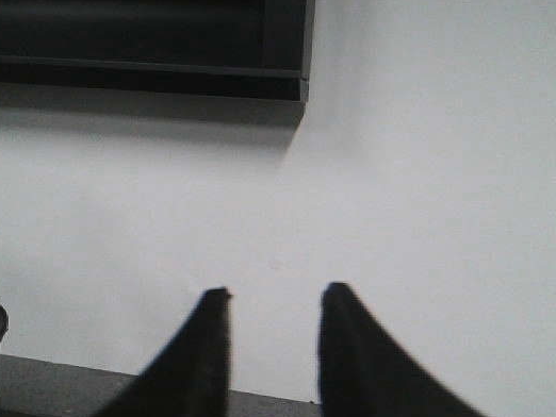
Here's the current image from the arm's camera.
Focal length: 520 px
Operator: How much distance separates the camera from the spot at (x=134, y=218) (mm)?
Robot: about 550mm
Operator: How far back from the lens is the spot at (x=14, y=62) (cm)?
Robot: about 46.6cm
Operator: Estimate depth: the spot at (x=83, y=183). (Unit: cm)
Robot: about 55.2cm
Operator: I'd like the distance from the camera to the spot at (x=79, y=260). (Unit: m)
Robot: about 0.570m
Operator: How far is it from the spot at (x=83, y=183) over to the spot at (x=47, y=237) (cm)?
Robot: about 7.5cm
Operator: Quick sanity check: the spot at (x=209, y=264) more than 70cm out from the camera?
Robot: no
